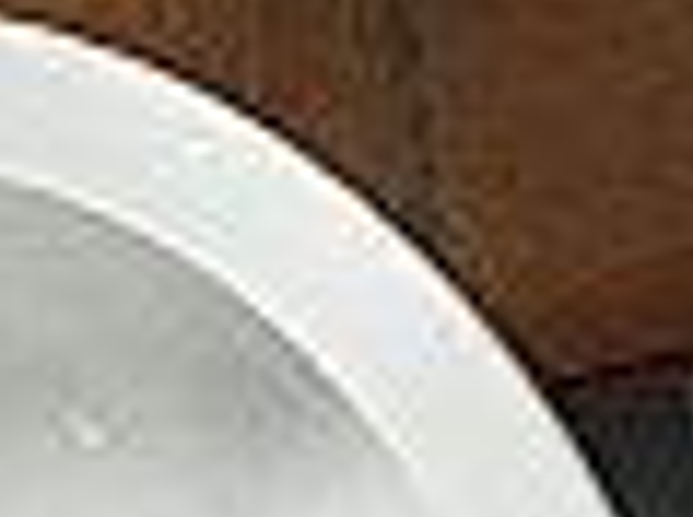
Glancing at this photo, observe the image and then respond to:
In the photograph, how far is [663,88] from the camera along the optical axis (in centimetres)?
81.6

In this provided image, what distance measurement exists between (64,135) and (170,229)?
0.066 ft

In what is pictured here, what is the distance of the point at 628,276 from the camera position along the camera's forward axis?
2.652ft

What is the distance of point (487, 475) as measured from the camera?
138 millimetres

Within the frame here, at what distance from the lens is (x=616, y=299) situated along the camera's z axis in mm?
812

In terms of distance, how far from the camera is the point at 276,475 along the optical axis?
0.565ft

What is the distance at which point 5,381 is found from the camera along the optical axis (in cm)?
18.4

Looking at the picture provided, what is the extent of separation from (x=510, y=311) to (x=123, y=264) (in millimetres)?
727

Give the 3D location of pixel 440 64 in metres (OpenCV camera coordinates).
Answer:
(0.085, -0.174, 0.950)

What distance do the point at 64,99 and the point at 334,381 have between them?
55 millimetres

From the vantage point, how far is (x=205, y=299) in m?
0.158

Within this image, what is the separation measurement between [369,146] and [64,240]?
0.830 m

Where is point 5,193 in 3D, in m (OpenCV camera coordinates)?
(-0.050, -0.010, 0.159)

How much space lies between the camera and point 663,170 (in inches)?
31.71

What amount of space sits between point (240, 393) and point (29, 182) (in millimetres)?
46

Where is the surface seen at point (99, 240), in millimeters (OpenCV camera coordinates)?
(-37, -3, 160)

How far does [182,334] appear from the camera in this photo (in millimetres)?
167

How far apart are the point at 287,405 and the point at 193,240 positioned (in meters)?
0.031
